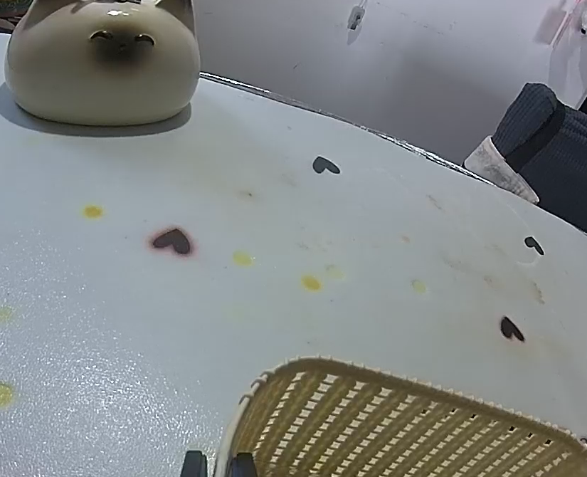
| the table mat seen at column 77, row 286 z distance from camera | 12.3 inches |
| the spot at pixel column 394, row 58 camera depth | 47.7 inches |
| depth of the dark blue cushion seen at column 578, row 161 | 32.6 inches |
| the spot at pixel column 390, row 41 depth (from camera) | 46.7 inches |
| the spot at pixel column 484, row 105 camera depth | 49.4 inches |
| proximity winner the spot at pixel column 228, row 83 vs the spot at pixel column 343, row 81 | the spot at pixel column 228, row 83 |
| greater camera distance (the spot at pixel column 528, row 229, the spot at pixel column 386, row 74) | the spot at pixel column 386, row 74 |
